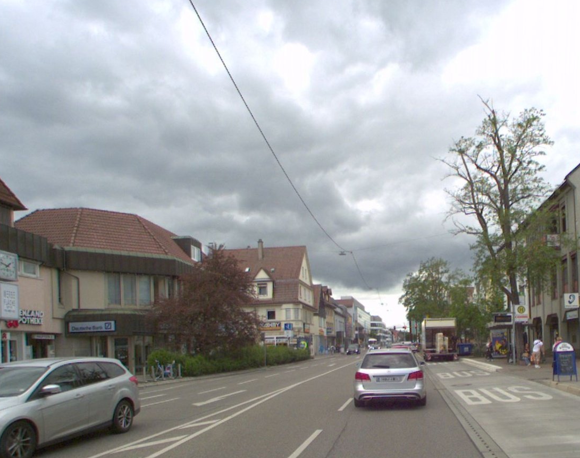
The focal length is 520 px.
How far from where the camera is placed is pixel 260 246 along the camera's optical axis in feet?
241

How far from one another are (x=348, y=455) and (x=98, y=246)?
3393cm

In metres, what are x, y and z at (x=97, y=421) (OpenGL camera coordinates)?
(-3.29, -3.28, -9.10)

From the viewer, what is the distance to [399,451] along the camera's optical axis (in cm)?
680

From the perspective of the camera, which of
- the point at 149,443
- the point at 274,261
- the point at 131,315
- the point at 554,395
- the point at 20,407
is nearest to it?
the point at 20,407

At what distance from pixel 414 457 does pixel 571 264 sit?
26836mm

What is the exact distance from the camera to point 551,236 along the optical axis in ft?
101

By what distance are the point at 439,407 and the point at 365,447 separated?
4734 millimetres

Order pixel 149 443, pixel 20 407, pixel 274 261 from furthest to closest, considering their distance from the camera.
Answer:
1. pixel 274 261
2. pixel 149 443
3. pixel 20 407

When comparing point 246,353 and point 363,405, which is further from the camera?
point 246,353

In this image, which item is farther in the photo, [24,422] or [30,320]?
[30,320]

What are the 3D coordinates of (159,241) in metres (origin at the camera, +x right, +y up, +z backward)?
(-9.45, -1.20, -41.70)

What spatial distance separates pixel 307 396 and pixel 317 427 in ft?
20.2

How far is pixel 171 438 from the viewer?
28.7 ft

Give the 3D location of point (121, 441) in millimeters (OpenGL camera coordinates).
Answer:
(-2801, -3498, -8674)

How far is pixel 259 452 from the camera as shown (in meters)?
7.17

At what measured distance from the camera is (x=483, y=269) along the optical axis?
28551mm

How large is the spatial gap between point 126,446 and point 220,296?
25298mm

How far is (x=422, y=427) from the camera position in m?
8.65

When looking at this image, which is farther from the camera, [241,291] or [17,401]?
[241,291]

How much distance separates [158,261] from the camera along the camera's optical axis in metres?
39.1

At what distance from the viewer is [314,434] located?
851 centimetres

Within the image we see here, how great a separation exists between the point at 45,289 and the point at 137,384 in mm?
26921
